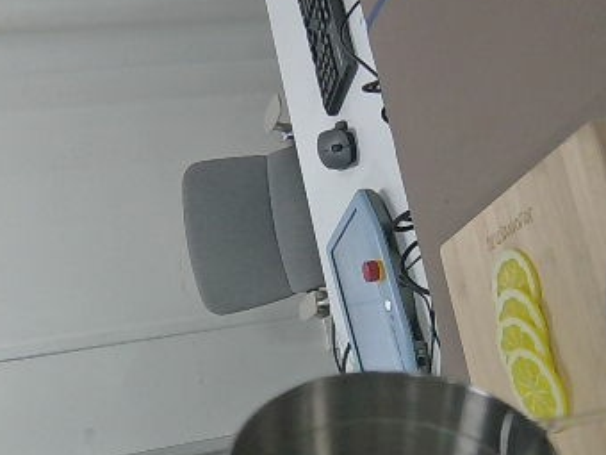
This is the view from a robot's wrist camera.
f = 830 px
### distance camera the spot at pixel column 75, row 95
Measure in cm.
Depth: 285.5 cm.

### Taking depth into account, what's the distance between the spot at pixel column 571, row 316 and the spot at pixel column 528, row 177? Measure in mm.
approx 94 mm

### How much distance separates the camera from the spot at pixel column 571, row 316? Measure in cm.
It's about 50.3 cm away.

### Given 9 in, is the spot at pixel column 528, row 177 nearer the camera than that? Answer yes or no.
no

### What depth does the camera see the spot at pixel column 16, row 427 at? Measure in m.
2.465 m from the camera.

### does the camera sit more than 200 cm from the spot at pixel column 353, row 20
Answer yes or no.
no

